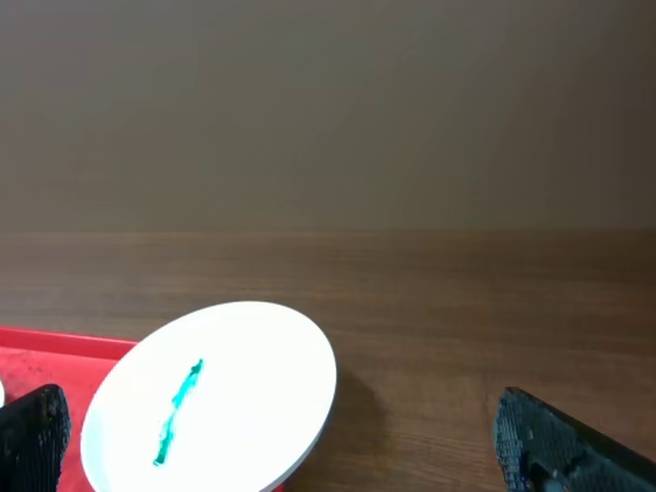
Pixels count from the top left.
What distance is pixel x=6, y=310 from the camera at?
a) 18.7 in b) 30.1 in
a)
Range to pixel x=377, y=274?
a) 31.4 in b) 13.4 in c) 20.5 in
c)
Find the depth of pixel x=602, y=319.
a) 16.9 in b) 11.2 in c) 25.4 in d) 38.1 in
a)
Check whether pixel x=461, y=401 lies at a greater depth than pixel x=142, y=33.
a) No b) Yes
a)
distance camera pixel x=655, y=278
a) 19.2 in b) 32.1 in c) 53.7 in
a)
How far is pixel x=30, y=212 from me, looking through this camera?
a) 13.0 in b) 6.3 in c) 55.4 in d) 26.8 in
d)
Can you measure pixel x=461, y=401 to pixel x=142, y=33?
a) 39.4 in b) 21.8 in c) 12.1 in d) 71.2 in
b)
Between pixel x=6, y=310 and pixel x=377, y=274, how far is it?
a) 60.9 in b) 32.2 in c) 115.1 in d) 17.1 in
d)
